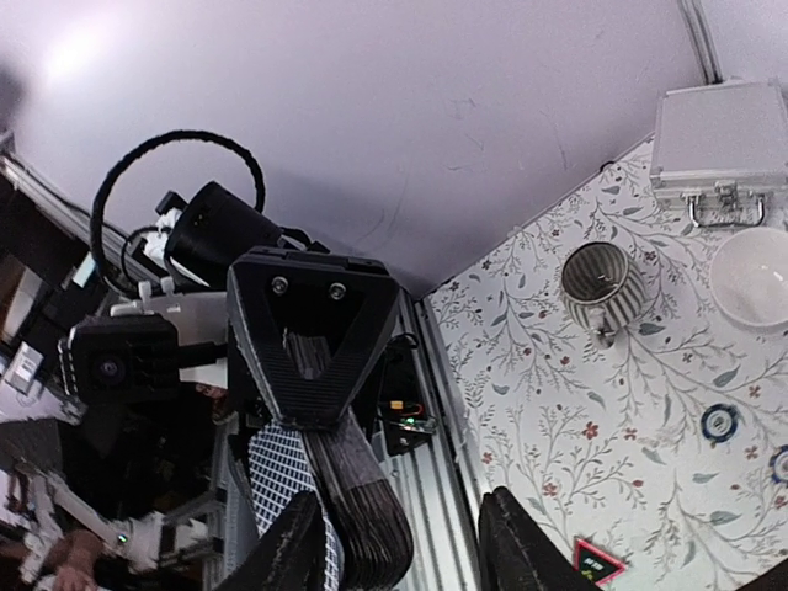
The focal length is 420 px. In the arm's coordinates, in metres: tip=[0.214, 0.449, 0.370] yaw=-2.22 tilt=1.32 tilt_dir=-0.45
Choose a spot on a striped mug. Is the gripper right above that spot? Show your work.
Striped mug: pixel (617, 301)
Going straight down, the gripper lands at: (401, 507)
Offset right in the image ≈ 0.076 m
Offset up in the image ≈ 0.251 m
Image right, in the arm's axes = (cos(yaw), sin(yaw)) = (cos(-2.22), sin(-2.22)) = (-0.605, -0.797)
Image up, in the arm's axes = (-sin(yaw), cos(yaw)) = (0.797, -0.605)
Move = offset right × image right + offset up × image up = 0.076 × (-0.605, -0.797) + 0.251 × (0.797, -0.605) = (0.154, -0.212) m
Goal = tip + move = (0.214, 0.449) + (0.154, -0.212) = (0.368, 0.237) m
Length of the move = √(0.154² + (-0.212)²) = 0.262 m
Lined up (within 0.02 m)? 0.262 ≥ 0.02, so no
